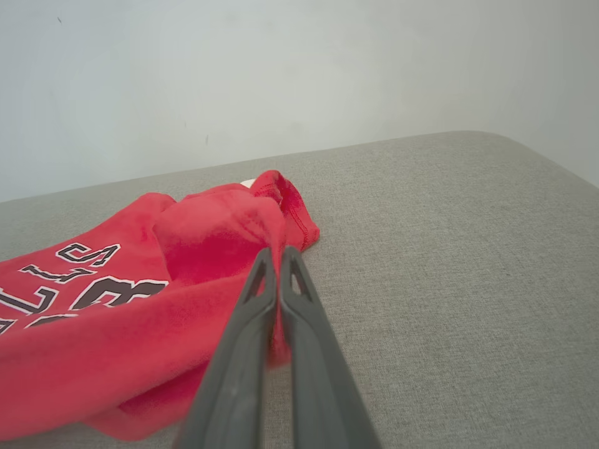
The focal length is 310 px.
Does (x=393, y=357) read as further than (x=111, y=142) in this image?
No

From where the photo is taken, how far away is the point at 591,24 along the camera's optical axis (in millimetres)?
537

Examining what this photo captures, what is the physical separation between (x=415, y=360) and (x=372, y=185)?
0.214 metres

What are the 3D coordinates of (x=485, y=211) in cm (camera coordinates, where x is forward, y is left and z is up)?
(29.5, -17.8, 1.3)

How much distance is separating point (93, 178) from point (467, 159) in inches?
28.03

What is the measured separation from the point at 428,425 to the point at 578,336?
11.1 centimetres

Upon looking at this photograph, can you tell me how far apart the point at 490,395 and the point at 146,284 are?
0.247m

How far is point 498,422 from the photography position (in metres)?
0.150

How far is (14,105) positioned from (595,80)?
1117 mm

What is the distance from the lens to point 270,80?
579 millimetres

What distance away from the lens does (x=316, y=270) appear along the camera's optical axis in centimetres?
25.0

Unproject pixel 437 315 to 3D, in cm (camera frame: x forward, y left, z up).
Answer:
(20.6, -9.5, -6.3)

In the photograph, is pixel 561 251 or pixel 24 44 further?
pixel 24 44

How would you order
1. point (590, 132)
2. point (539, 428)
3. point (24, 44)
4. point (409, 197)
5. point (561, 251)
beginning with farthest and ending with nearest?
point (590, 132) > point (24, 44) > point (409, 197) > point (561, 251) > point (539, 428)

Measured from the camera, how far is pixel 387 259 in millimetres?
252

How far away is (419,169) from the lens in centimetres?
38.1

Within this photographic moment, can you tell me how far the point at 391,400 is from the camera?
167 mm

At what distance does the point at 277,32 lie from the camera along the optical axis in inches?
21.34

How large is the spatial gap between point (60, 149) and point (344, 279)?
0.687 metres

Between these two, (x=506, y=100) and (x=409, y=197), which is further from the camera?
(x=506, y=100)

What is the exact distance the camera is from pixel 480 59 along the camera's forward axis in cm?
56.8

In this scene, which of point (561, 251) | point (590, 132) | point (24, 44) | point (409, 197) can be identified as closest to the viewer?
point (561, 251)

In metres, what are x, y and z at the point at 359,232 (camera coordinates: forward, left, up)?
(0.283, -0.056, -0.008)
